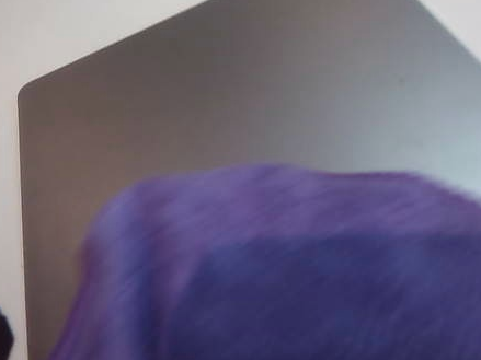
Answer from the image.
> From the jaws, how far left or right is the purple rag at x=375, y=270 (inches)? A rough figure will do.
2 inches to the right
> The purple rag at x=375, y=270 — how far ahead of the fingertips along the approach axis (inches)? A rough figure will do.
approx. 2 inches
